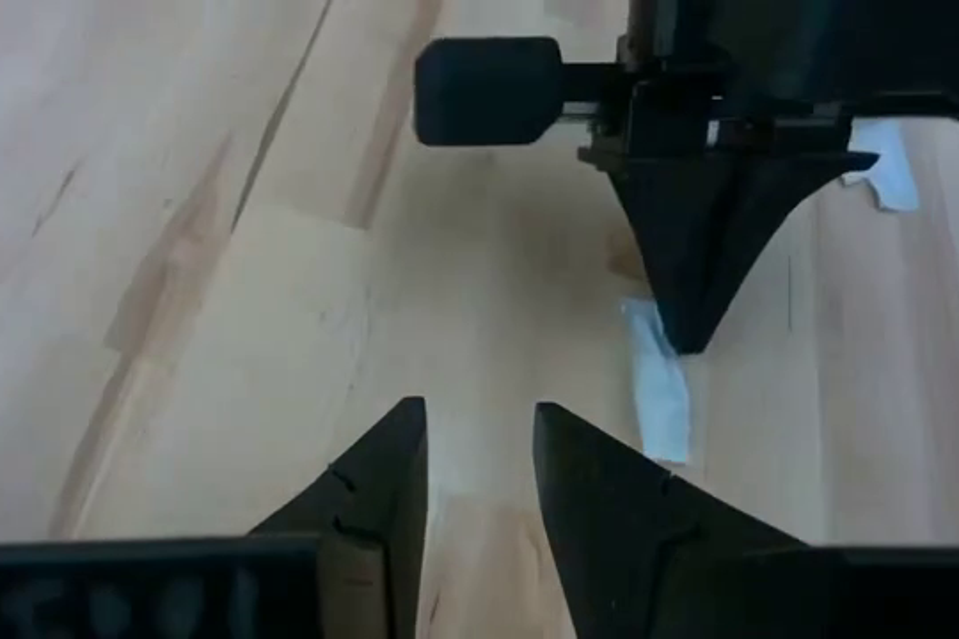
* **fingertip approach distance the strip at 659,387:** 8.5 cm
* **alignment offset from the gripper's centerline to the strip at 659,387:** right 6.8 cm, down 3.4 cm
